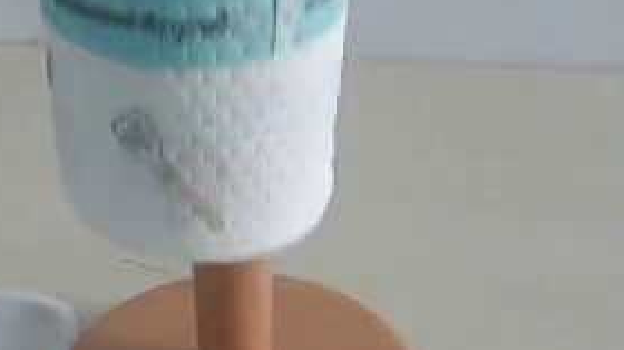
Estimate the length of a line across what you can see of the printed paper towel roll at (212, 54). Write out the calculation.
Real span: about 6.8 cm
Edge pixels: (50, 54), (342, 54)
Span in the image = 342 - 50 = 292 px
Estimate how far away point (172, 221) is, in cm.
26.4
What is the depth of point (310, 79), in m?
0.256
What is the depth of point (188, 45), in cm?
23.5
